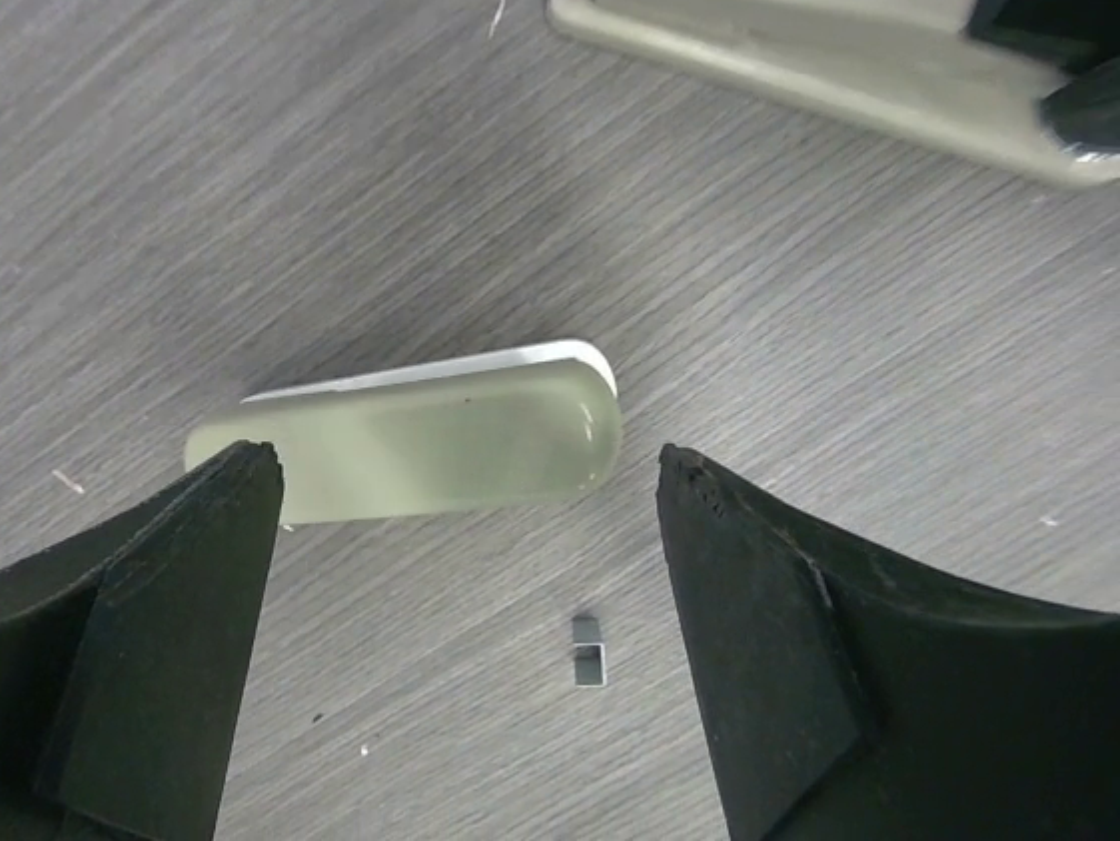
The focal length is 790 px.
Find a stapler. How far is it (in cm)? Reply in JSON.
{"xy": [422, 434], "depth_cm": 16.8}
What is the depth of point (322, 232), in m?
0.213
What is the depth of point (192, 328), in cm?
22.0
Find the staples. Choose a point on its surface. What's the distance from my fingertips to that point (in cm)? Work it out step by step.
Where the fingertips would meet: at (465, 462), depth ≈ 14.9 cm
Staples: at (587, 652), depth ≈ 22.3 cm
Ahead = object depth - fingertip depth = 22.3 - 14.9 = 7.4 cm
Right of the fingertips ≈ 3.3 cm
Down from the fingertips ≈ 6.3 cm
Straight-line distance = √(ahead² + right² + down²) = √(7.4² + 3.3² + 6.3²) = 10.3 cm
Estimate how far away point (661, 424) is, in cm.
21.3
